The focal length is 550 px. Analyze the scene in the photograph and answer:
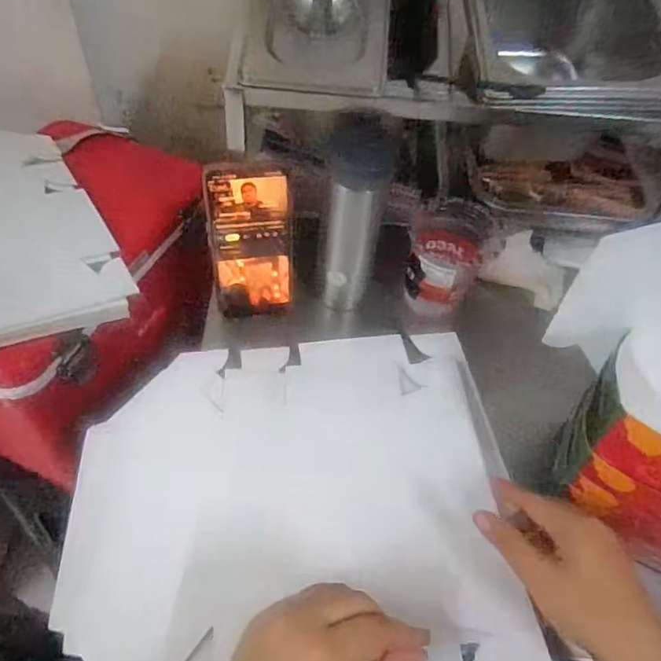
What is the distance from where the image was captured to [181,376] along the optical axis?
523 millimetres

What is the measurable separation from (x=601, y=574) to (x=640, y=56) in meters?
0.440

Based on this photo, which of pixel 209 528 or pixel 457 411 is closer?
pixel 209 528

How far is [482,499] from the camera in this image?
435 millimetres

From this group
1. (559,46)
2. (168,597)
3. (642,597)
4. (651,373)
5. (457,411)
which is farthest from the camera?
(559,46)

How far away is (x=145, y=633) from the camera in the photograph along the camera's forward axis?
387mm

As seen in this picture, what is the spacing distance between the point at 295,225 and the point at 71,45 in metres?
0.399

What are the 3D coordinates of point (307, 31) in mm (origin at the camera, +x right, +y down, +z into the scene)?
(-20, -243, 463)

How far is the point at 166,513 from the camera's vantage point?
44.1cm

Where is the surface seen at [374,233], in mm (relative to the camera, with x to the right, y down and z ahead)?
(40, -91, 527)

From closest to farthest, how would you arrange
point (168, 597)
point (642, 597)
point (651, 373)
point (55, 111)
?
point (642, 597)
point (168, 597)
point (651, 373)
point (55, 111)

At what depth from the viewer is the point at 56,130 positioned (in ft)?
2.310

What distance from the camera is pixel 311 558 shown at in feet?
1.381

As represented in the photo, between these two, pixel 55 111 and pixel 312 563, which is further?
pixel 55 111

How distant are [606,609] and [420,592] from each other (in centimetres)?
11.9

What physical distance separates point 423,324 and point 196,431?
0.870 ft

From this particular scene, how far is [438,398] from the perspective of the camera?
1.707 feet

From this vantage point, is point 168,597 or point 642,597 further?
point 168,597

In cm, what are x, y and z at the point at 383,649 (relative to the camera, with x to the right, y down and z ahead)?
(3.1, 18.8, 31.4)

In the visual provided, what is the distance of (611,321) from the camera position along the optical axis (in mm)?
466

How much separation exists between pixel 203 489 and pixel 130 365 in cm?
26.4

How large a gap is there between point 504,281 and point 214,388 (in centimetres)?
34.6

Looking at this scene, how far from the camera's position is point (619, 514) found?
1.342 ft
